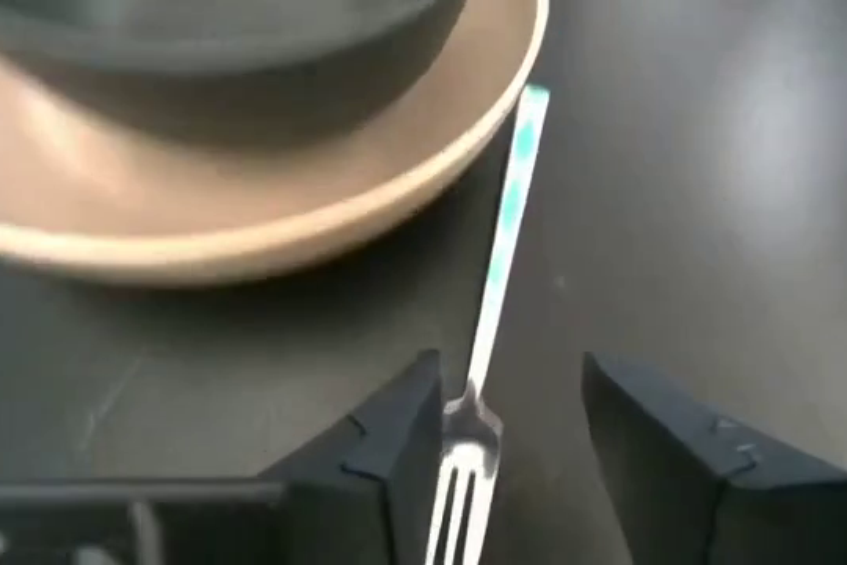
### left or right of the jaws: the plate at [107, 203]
left

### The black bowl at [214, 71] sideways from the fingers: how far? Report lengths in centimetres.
left by 6.4

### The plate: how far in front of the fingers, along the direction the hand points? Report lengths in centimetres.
7.2

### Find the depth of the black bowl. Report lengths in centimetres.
10.5

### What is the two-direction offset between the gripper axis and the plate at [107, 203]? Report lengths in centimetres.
left by 13.3 and up by 2.4

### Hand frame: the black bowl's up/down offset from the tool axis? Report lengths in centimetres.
up by 6.2

